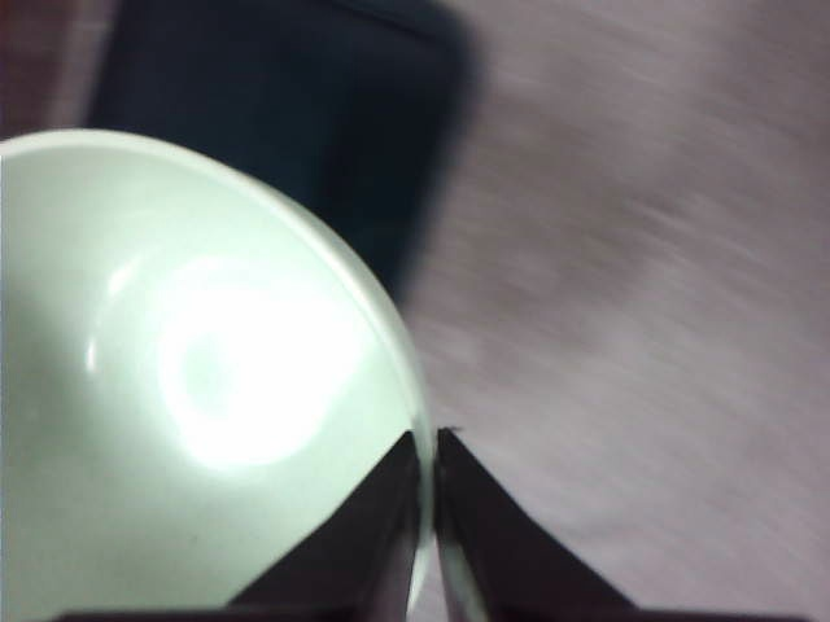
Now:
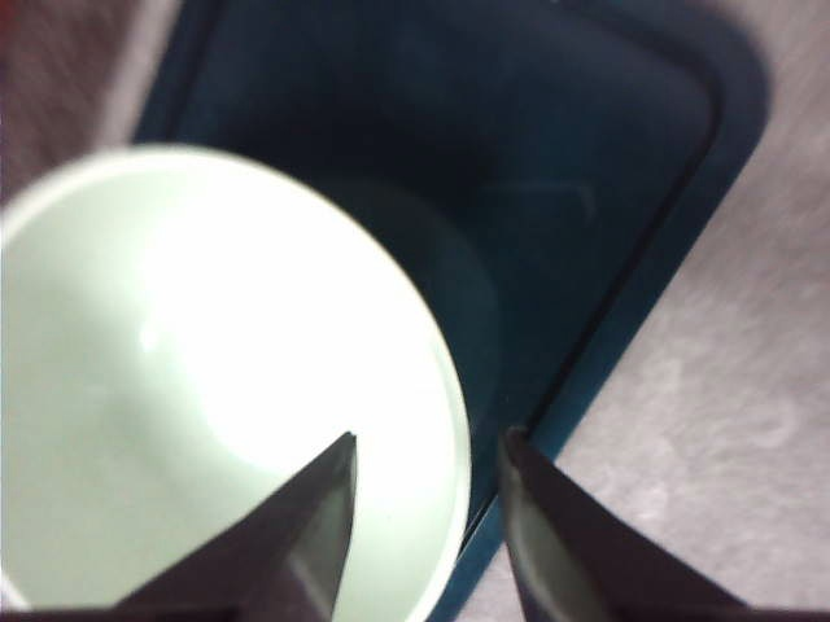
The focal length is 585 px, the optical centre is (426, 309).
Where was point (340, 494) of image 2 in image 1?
on the gripper
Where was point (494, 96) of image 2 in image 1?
[330, 75]
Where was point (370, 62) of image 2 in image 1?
[248, 62]
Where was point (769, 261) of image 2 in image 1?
[522, 165]
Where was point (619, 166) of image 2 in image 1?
[414, 112]
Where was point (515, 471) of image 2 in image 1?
on the gripper
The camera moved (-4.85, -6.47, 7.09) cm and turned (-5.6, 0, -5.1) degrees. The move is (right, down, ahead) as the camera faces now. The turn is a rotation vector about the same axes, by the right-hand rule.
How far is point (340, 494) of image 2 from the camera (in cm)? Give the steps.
Same point in image 1: it moves with the camera, so can't triangulate
Depth ≈ 10.3 cm
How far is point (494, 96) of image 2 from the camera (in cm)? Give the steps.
Same point in image 1: (330, 75)
Lens distortion: small
With the camera's turn undone = (330, 75) rotated by (5.6, 0, 5.1) degrees = (350, -2)
Parallax in x = 350 - 494 = -144 px
Pixels from centre = 350 - 426 = -76 px
Depth = (focal length × move right - pixels from centre × move ahead) / parallax = (585 × (-4.85) - (-76) × 7.09) / (-144) = (-2837.25 - (-538.84)) / (-144) = -2298.41 / (-144) = 16.0 cm
